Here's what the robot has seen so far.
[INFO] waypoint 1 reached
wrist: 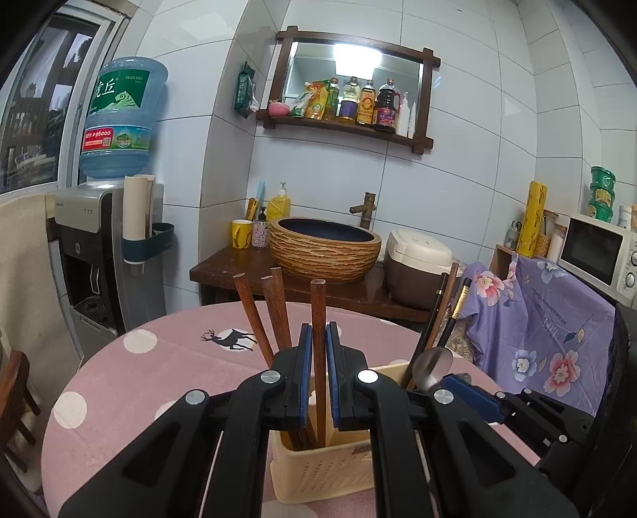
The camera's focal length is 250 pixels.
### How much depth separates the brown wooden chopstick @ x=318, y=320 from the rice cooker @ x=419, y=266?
495 mm.

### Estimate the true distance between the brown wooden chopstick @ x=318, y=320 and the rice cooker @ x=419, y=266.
562 mm.

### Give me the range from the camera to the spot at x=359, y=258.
712 mm.

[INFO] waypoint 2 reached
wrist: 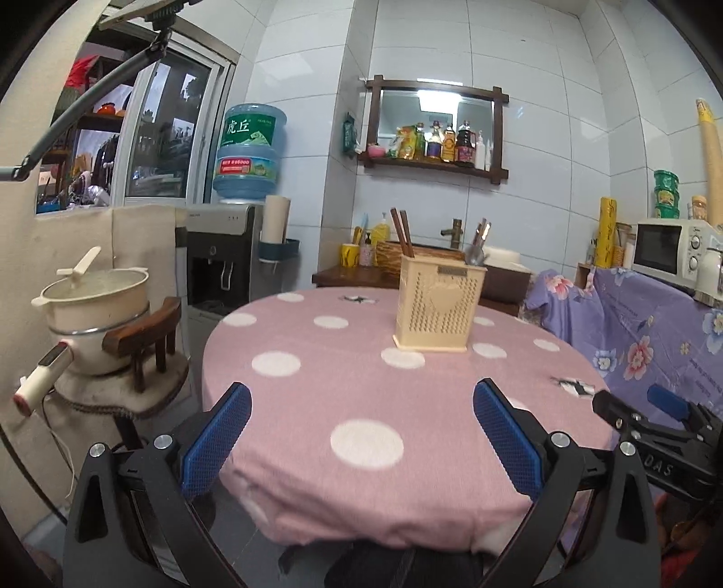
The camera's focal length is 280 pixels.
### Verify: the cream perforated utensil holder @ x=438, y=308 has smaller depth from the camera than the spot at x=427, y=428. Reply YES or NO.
NO.

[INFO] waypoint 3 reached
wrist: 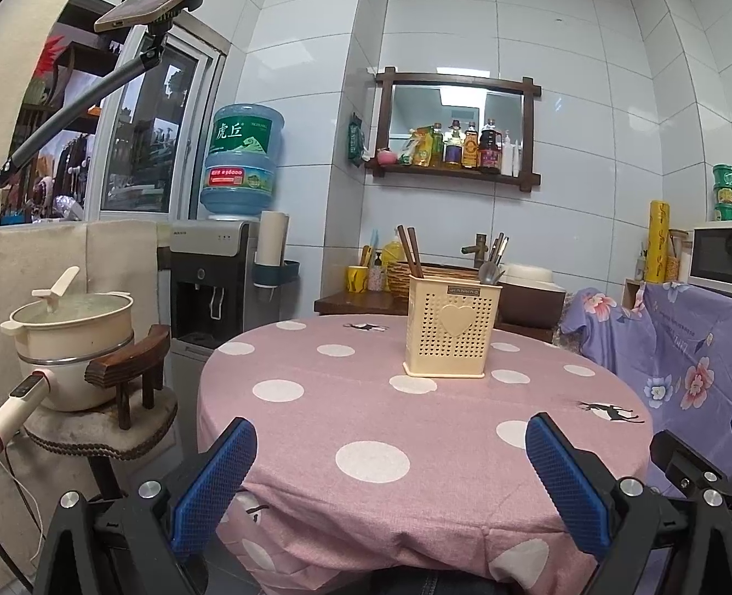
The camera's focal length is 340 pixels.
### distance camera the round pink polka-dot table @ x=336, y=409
394 mm.

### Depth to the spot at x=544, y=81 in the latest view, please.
1208 mm.

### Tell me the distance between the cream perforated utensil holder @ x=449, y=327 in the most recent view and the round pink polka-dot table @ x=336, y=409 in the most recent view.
221 mm.

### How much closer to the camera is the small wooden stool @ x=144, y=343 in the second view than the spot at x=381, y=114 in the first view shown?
431 mm.

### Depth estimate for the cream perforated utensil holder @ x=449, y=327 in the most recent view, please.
508 mm.

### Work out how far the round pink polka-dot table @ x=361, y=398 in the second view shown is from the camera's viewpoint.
321 mm.

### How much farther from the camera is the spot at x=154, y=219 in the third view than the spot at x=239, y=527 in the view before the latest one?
361 mm.

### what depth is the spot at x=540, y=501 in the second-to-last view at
43 mm.

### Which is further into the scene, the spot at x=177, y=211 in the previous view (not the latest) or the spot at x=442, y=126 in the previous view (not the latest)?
The spot at x=442, y=126 in the previous view (not the latest).

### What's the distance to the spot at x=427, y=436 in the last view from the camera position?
344 mm.

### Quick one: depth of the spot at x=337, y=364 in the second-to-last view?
397 mm.

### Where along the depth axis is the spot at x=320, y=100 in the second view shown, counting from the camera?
944 mm.

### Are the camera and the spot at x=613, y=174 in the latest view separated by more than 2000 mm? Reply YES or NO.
NO.

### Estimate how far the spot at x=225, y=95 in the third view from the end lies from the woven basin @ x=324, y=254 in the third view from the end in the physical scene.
624 mm.

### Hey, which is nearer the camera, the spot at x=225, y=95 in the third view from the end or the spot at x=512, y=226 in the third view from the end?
The spot at x=225, y=95 in the third view from the end.

